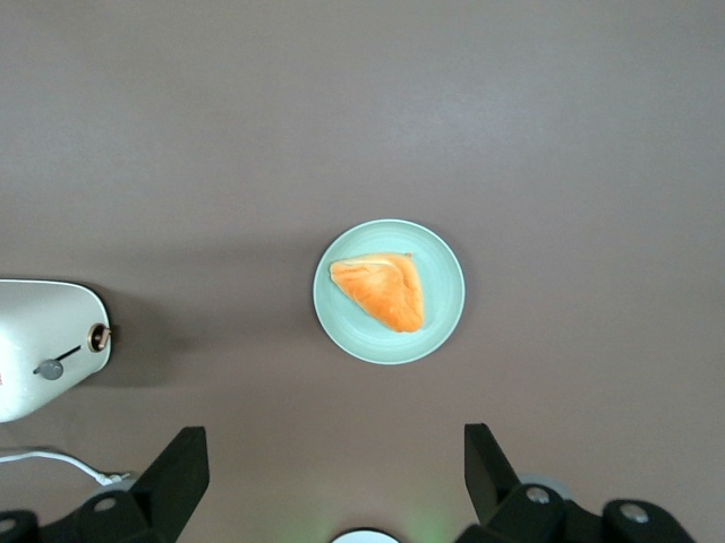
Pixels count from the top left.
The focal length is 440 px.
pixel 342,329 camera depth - 60 centimeters.
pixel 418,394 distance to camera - 63 centimeters.
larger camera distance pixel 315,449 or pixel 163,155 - Pixel 315,449.
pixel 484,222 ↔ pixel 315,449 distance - 42 centimeters.
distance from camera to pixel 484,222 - 58 centimeters.
